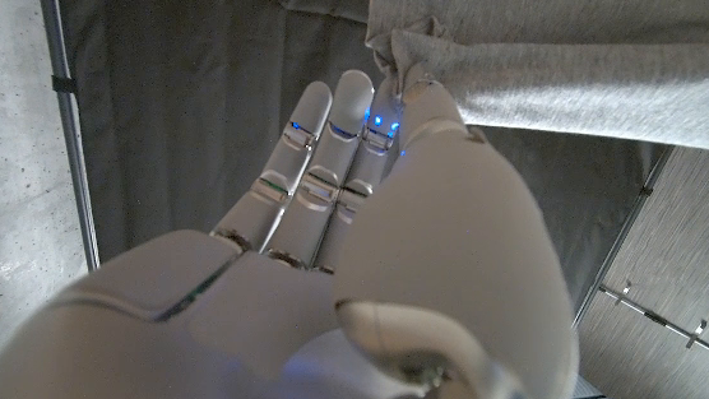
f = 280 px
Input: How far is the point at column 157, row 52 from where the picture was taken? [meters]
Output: 0.548 m or so.
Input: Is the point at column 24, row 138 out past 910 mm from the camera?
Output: nope
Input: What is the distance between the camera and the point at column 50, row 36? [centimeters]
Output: Looks like 51.0 cm.
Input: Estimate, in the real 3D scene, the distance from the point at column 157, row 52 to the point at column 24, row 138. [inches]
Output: Somewhere around 12.3 in.
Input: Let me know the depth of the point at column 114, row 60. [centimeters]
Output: About 53.9 cm.
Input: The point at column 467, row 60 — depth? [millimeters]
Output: About 122 mm from the camera.
